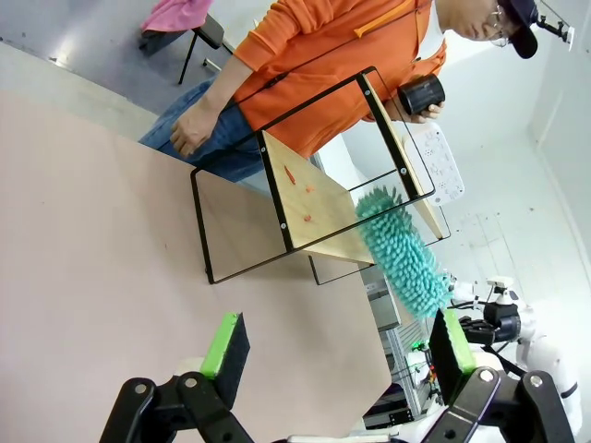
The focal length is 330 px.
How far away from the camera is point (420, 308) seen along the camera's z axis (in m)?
0.607

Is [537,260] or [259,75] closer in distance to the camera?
[259,75]

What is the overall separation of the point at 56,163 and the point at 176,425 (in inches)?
14.94

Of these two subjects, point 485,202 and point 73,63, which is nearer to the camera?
point 73,63

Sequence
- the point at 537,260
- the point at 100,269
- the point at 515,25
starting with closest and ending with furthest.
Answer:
1. the point at 100,269
2. the point at 515,25
3. the point at 537,260

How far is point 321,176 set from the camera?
680 millimetres

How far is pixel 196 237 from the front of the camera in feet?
1.737

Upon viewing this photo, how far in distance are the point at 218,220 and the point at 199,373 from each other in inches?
20.05

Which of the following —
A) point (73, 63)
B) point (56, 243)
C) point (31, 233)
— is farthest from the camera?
point (73, 63)

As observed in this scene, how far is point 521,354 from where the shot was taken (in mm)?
618

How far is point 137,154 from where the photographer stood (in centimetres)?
47.1

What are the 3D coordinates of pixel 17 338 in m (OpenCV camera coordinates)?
(-0.267, 0.107, 0.227)

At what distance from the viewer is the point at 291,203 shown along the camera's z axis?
0.500m

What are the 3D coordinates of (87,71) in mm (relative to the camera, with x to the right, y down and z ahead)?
(-1157, -861, 1463)

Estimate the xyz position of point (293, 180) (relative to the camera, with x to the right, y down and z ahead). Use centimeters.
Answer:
(-0.4, -7.5, 54.0)

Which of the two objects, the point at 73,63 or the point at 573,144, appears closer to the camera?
the point at 73,63

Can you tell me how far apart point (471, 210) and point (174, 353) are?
11.887ft

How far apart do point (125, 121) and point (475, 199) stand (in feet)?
11.143

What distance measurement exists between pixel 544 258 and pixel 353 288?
2.994 meters

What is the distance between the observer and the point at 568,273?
264.8cm

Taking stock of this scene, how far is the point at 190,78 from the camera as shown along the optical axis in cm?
239.0

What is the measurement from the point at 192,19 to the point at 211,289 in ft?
6.604

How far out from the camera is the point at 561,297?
8.706 feet
